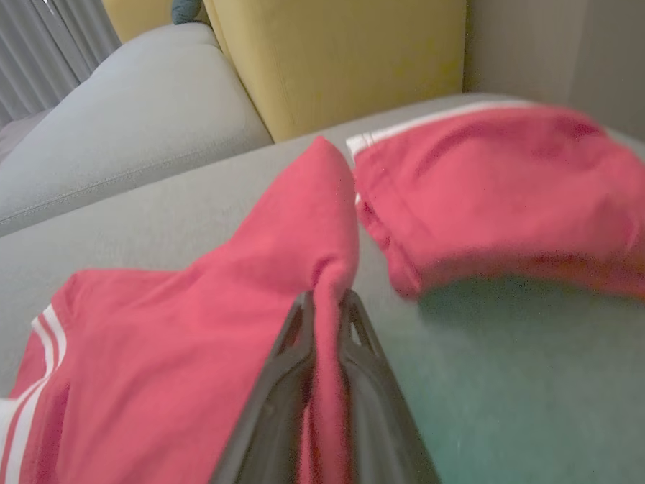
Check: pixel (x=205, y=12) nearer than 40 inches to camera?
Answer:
no
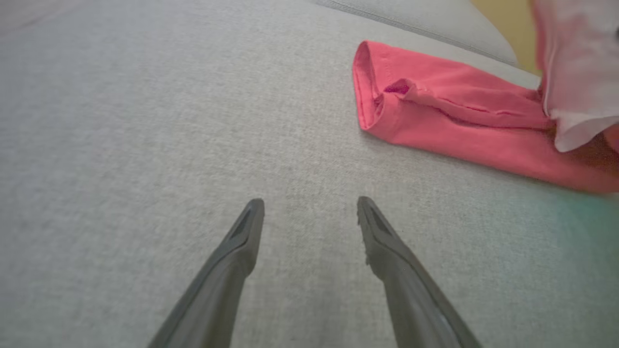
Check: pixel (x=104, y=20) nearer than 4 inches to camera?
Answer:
no
